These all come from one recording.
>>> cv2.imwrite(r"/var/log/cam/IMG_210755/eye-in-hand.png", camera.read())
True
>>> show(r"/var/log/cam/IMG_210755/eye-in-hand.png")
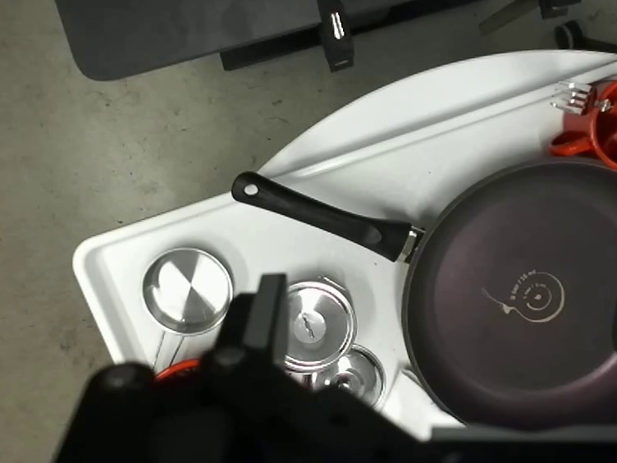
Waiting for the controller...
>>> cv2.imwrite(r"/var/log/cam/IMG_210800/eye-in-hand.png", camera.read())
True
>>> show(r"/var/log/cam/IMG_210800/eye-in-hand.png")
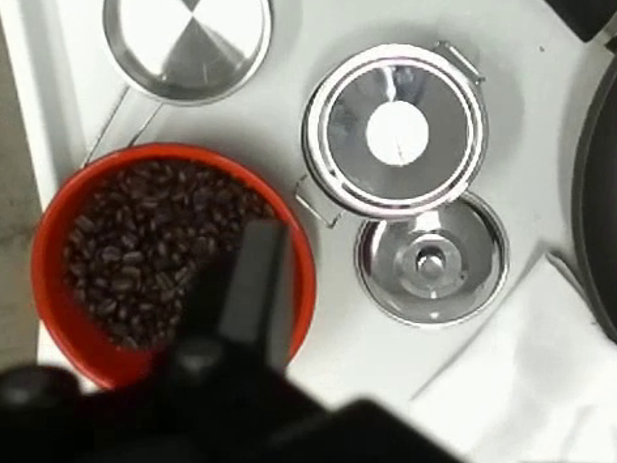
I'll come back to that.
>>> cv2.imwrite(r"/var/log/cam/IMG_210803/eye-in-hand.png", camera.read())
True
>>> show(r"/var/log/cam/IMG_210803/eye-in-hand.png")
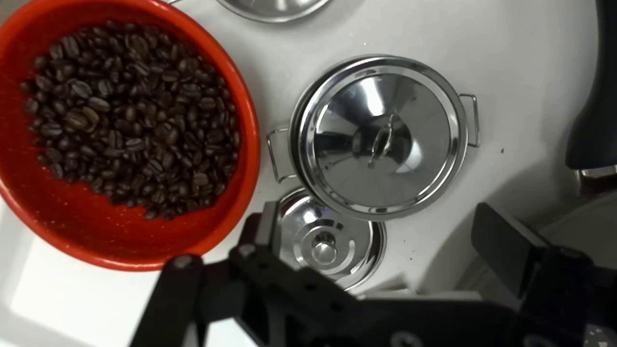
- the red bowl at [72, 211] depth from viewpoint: 23.4 centimeters
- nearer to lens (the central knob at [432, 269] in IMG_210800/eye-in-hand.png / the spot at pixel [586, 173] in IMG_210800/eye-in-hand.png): The spot at pixel [586, 173] in IMG_210800/eye-in-hand.png
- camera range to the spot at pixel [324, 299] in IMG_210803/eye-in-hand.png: 8.8 centimeters
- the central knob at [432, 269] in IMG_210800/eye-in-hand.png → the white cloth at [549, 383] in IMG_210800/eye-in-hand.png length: 9.5 centimeters
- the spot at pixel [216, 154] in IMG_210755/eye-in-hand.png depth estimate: 143.3 centimeters
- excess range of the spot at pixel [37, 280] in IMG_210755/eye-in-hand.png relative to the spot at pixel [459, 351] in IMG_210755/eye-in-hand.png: 84.4 centimeters
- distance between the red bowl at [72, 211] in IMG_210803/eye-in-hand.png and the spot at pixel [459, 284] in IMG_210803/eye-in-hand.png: 27.5 centimeters
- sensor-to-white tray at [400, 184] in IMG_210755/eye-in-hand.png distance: 63.4 centimeters
